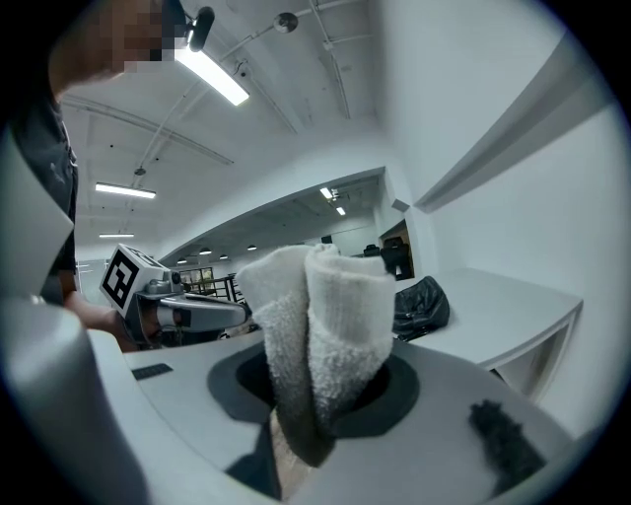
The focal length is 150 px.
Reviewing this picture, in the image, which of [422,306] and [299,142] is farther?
[299,142]

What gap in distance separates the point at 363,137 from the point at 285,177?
1399 mm

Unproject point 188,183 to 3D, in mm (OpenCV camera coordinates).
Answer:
(-3520, -1938, 3047)

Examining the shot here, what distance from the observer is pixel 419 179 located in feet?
4.08

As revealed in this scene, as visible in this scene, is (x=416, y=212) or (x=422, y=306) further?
(x=416, y=212)

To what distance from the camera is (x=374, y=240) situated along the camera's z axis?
5.41 meters

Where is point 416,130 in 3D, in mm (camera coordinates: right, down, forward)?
(871, -1100, 933)

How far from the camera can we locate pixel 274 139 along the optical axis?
2.31m

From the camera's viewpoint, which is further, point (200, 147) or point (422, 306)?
point (200, 147)

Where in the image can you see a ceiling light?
[212,73]

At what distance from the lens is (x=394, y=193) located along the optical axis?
172.3cm

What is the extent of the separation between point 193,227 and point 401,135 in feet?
15.57

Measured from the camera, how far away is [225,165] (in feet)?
8.90

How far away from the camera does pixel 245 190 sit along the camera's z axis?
2.61m

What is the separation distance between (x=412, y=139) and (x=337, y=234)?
4760mm

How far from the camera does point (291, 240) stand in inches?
225.58

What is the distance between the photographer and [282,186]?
91.72 inches

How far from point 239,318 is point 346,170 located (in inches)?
91.01
